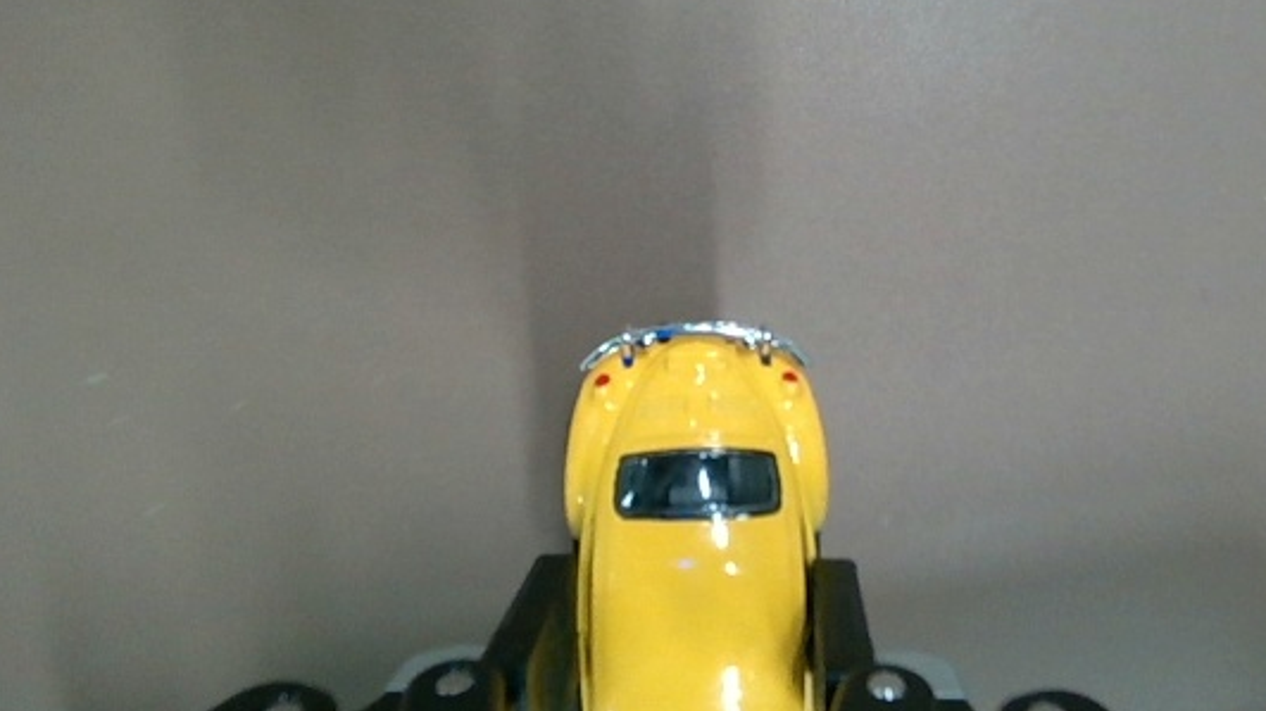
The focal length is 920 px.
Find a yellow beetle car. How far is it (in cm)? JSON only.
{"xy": [698, 457], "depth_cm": 14.9}
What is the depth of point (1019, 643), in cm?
24.9
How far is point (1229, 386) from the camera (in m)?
0.245
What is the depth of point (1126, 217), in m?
0.240
